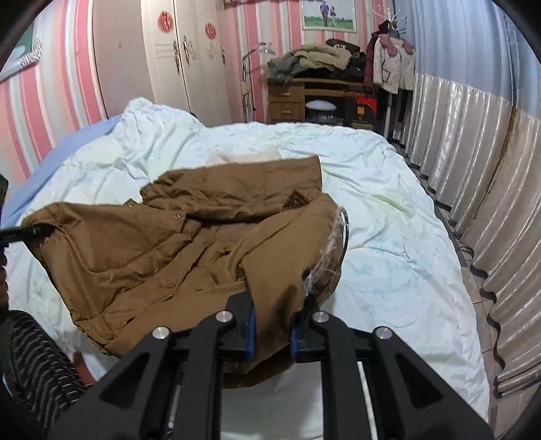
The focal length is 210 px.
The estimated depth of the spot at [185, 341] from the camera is 66mm.
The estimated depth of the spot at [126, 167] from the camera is 683mm.
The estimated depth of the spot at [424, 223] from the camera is 404mm.
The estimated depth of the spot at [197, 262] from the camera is 339mm.
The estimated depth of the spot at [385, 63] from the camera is 1276mm.
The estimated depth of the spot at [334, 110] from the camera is 1792mm.
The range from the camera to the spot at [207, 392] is 41mm.
